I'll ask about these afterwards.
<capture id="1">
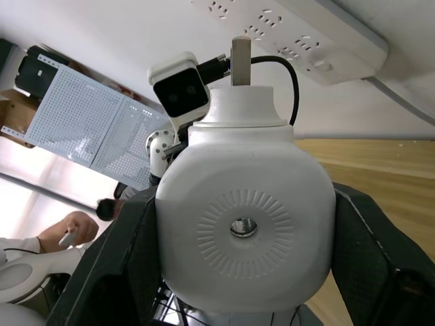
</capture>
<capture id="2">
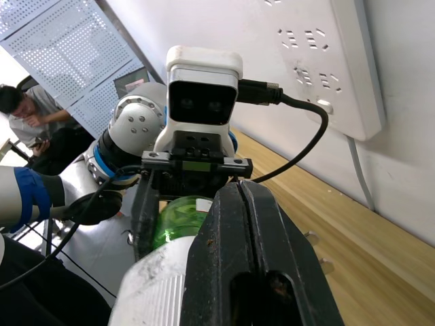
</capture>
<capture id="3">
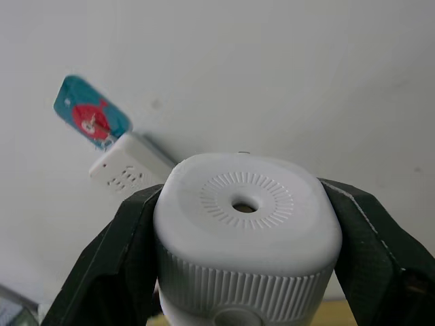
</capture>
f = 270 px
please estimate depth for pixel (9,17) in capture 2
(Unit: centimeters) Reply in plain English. The depth of pixel (9,17) in capture 2 is 111.9cm.
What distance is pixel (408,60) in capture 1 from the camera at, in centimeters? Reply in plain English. The camera sees pixel (408,60) in capture 1 at a depth of 23.9cm.
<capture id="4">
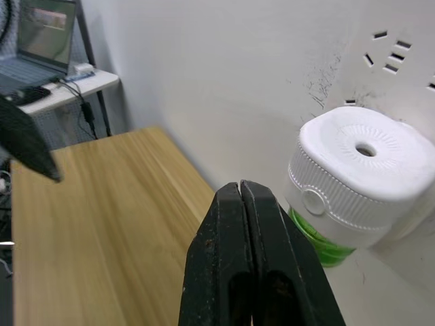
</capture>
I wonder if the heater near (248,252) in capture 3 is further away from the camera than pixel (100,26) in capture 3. no
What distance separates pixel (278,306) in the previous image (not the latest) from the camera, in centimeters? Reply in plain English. Pixel (278,306) in the previous image (not the latest) has a depth from the camera of 6.9cm.
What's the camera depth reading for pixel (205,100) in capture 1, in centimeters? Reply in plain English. The distance between the lens and pixel (205,100) in capture 1 is 23.5cm.
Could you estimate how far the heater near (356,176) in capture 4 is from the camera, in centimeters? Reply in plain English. The z-distance from the camera to the heater near (356,176) in capture 4 is 10.2cm.
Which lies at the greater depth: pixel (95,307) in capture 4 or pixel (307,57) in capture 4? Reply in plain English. Comparing pixel (95,307) in capture 4 with pixel (307,57) in capture 4, the object at greater depth is pixel (95,307) in capture 4.
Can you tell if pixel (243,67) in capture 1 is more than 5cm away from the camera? yes
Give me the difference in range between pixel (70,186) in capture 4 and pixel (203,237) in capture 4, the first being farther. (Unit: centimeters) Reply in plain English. Depth-wise, pixel (70,186) in capture 4 exceeds pixel (203,237) in capture 4 by 38.3cm.
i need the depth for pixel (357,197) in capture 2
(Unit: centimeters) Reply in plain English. Pixel (357,197) in capture 2 is at a depth of 39.4cm.
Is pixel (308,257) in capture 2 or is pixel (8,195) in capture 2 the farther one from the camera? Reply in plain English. From the camera's viewpoint, the farther of pixel (308,257) in capture 2 and pixel (8,195) in capture 2 is pixel (8,195) in capture 2.
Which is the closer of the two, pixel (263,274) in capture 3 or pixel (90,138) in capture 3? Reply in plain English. Of the two, pixel (263,274) in capture 3 and pixel (90,138) in capture 3, the one nearest the camera is pixel (263,274) in capture 3.
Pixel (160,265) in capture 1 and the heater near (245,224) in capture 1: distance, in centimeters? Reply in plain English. The distance separating pixel (160,265) in capture 1 and the heater near (245,224) in capture 1 is roughly 3.1cm.
